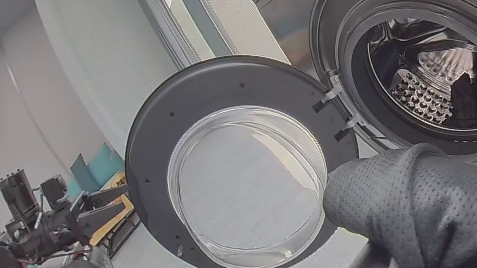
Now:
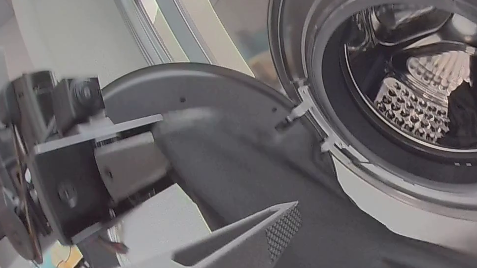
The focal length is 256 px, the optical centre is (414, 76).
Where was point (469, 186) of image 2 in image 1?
[463, 157]
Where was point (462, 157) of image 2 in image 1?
[460, 136]
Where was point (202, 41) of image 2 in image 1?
[221, 27]
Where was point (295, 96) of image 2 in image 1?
[327, 83]
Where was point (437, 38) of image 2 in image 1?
[444, 36]
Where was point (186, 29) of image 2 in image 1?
[209, 20]
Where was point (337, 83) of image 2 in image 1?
[361, 73]
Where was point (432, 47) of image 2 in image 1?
[440, 43]
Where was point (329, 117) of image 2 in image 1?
[354, 100]
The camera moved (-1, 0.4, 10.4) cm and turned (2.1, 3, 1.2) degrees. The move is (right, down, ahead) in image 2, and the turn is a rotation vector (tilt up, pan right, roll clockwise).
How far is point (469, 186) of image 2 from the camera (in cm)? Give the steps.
Match in image 1: (463, 157)
Lens distortion: too large to triangulate
Depth by eye ~ 35.5 cm
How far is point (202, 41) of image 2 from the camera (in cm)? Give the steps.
Match in image 1: (221, 27)
Lens distortion: too large to triangulate
Depth by eye ~ 181.2 cm
